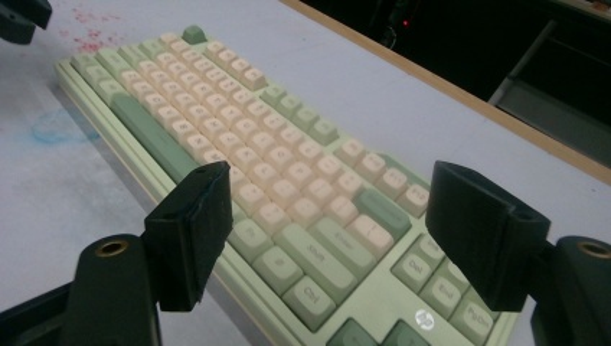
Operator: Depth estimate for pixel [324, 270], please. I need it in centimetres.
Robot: about 16.5 centimetres
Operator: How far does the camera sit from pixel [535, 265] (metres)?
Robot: about 0.069 metres
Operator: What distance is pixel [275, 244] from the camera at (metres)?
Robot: about 0.178 metres
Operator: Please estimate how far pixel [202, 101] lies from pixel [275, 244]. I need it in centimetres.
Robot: about 14.1 centimetres
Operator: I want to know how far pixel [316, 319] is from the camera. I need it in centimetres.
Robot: about 15.0 centimetres
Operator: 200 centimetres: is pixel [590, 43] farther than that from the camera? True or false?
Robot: false
